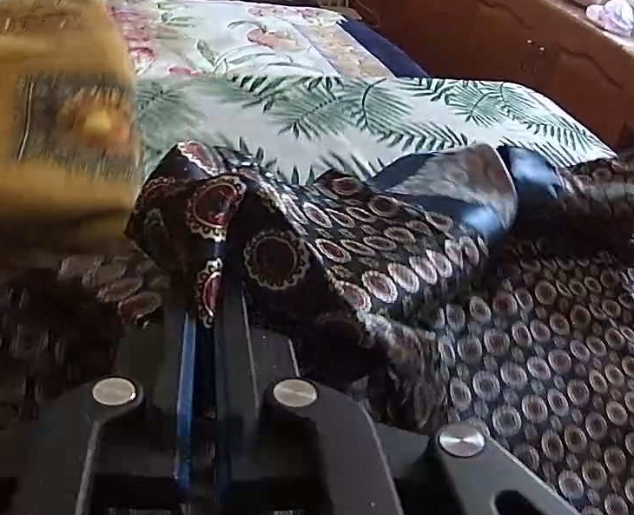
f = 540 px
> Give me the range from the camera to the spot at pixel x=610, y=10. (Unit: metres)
1.276 m
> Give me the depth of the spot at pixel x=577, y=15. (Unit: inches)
52.8 in
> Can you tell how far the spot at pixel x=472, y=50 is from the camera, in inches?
65.4 in
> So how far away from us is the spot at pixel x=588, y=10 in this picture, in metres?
1.315 m
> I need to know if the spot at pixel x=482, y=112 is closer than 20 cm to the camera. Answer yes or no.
no
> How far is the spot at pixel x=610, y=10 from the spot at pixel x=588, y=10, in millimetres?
70 mm
